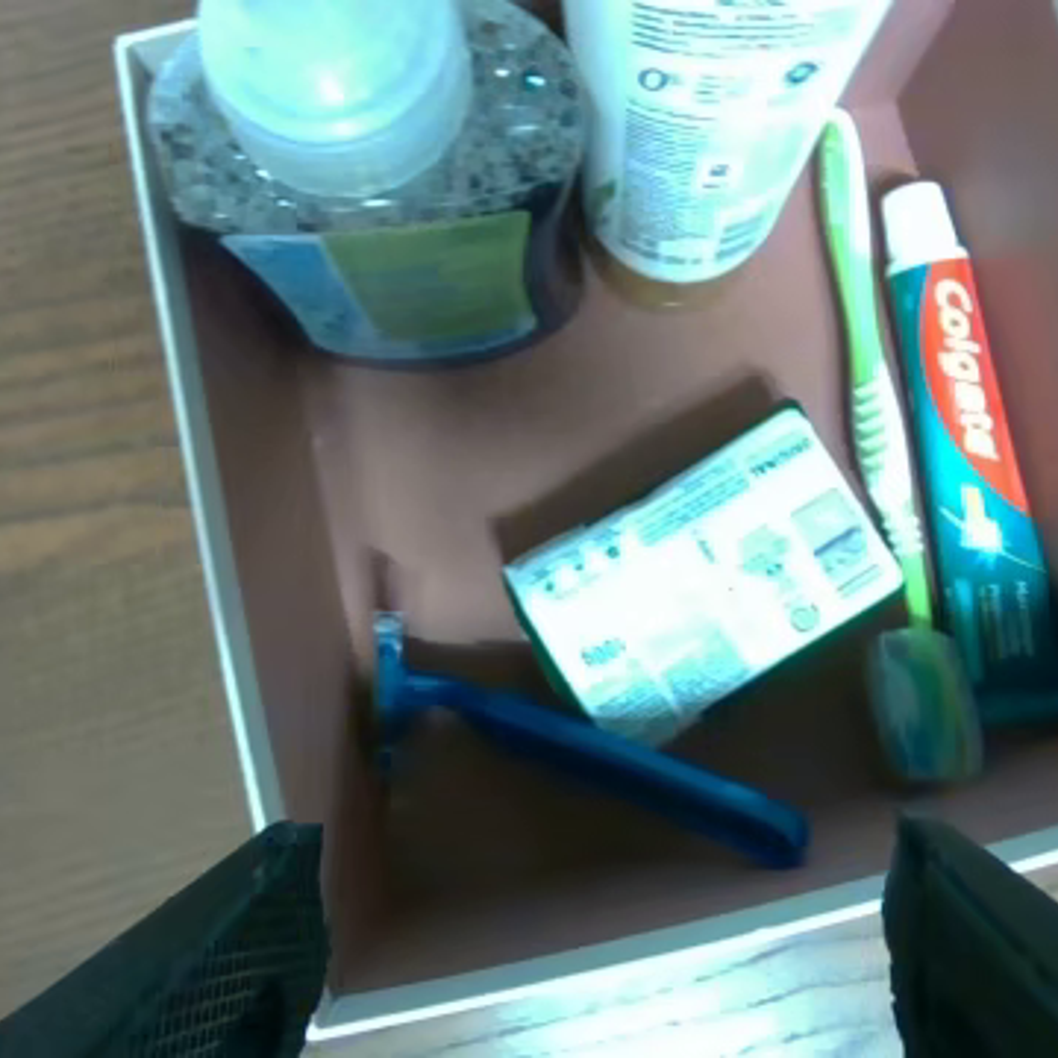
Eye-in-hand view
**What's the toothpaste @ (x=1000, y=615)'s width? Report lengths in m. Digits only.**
0.024

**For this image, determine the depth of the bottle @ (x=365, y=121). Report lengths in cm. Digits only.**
14.9

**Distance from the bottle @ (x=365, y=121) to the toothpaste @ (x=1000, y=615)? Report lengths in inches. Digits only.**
7.6

